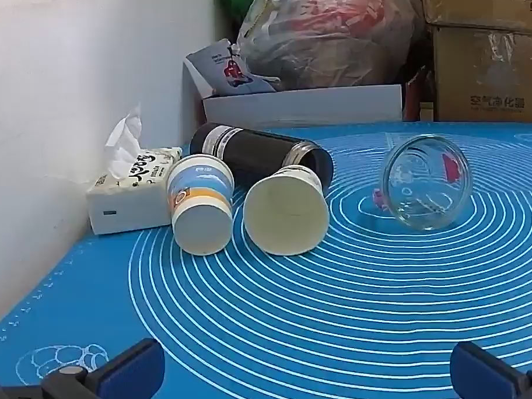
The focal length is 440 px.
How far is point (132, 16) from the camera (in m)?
0.54
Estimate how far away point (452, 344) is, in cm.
24.8
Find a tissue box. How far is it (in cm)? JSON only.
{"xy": [133, 203], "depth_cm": 41.6}
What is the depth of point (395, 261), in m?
0.34
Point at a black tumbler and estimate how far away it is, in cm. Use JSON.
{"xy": [252, 155], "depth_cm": 46.0}
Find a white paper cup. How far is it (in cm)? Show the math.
Pixel: (285, 208)
Edge pixels: (274, 173), (297, 254)
Size in pixels = √((297 - 274)² + (254 - 173)²) = 84 px
Real size ≈ 6.9 cm
Depth = focal length × real size / size in pixels = 440 × 6.9 / 84 = 36.1 cm
